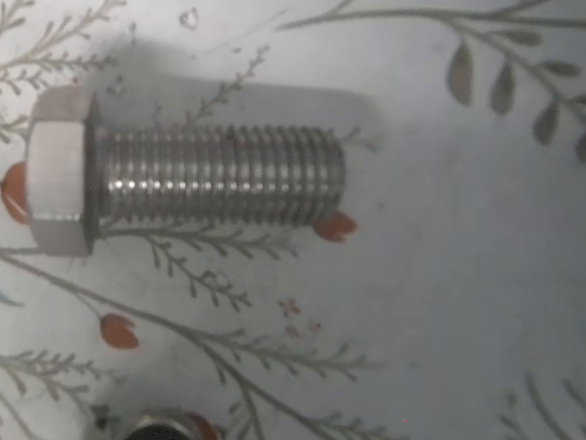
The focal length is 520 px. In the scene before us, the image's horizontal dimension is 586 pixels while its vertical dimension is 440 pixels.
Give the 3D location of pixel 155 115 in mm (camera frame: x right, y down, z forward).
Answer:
(-26, -19, 94)

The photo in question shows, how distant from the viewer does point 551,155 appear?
0.11 meters

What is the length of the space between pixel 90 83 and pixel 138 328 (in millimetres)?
45

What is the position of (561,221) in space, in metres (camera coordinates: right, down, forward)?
(0.043, 0.000, 0.107)

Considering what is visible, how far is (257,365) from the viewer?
10.0 cm

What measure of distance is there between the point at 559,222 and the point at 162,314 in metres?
0.07

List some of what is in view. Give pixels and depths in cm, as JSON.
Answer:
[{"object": "floral mat", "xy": [455, 243], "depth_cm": 10.5}, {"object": "silver bolt", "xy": [184, 172], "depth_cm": 8.1}]

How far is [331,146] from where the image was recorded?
0.286ft

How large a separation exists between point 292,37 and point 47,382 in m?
0.08

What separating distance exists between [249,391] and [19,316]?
0.153 feet

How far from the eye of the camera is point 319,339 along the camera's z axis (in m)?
0.10

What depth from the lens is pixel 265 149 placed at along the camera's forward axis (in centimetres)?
8.4

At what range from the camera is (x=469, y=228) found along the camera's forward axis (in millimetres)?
105

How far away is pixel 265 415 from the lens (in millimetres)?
101

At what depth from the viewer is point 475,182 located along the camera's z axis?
0.343ft
